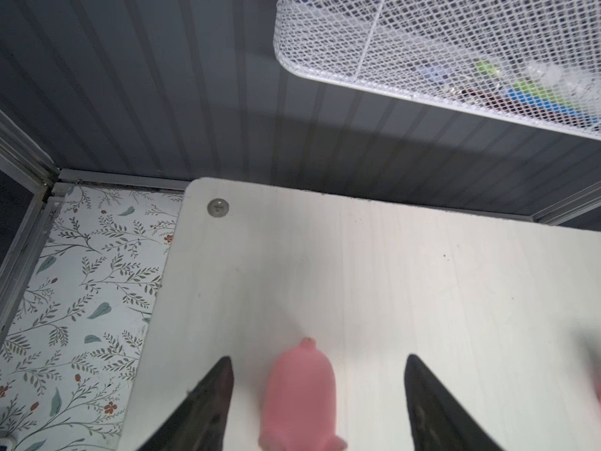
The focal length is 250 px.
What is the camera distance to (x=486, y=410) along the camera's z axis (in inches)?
5.07

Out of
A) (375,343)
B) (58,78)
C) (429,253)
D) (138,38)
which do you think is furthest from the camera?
(58,78)

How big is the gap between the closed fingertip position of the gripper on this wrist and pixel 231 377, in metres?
0.03

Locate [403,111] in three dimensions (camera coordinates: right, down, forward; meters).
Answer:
(0.167, -0.172, 0.395)

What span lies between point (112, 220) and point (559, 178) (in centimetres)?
93.8

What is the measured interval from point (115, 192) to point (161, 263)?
16.6 cm

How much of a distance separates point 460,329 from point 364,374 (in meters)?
0.07

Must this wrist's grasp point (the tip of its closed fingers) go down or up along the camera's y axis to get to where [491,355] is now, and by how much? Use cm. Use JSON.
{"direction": "down", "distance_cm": 2.1}

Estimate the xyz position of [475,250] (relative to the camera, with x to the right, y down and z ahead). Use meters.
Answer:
(0.124, 0.017, 0.170)

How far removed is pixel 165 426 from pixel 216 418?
0.02 m

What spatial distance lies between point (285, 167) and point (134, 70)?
0.27 m

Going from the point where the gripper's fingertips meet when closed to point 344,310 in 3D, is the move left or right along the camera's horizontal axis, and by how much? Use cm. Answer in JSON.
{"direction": "right", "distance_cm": 1.9}

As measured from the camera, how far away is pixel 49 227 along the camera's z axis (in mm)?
472

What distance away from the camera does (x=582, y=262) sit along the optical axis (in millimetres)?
181

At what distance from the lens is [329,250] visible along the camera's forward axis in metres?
0.15

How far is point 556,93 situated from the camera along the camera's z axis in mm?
230

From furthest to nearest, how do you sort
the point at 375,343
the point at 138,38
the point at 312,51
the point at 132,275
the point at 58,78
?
the point at 132,275
the point at 58,78
the point at 138,38
the point at 312,51
the point at 375,343

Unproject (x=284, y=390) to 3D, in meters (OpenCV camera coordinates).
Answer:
(-0.006, 0.061, 0.101)

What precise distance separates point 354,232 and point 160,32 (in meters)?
0.33

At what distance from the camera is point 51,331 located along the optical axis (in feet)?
1.35

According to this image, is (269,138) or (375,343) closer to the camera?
(375,343)

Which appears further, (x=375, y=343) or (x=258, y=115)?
(x=258, y=115)

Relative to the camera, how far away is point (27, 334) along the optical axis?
0.41m

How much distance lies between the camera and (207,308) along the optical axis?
0.13 meters

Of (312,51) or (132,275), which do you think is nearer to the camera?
(312,51)

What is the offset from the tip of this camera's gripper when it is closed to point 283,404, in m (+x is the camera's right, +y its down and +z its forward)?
(-0.013, 0.014, 0.005)

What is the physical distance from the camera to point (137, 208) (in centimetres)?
50.5
